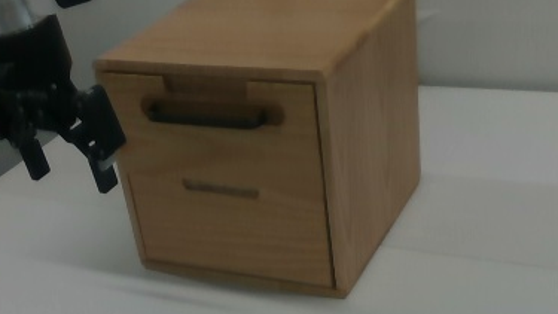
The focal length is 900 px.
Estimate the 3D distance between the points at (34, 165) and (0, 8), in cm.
19.3
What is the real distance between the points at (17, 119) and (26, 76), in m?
0.074
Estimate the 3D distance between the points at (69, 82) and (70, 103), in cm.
1.9
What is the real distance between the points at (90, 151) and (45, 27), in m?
0.113
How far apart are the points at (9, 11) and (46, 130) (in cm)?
12.8
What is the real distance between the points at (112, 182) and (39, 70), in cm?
12.3
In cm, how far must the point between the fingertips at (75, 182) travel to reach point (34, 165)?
4.6
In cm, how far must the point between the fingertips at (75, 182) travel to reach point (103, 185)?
5.0
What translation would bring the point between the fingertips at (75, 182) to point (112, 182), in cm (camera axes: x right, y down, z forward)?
4.3, 0.4, -3.7
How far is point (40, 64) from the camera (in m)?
0.776
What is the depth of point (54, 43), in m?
0.781
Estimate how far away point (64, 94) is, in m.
0.798
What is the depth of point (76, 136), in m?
0.816
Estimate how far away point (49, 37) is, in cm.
77.5
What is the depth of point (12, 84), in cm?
78.1
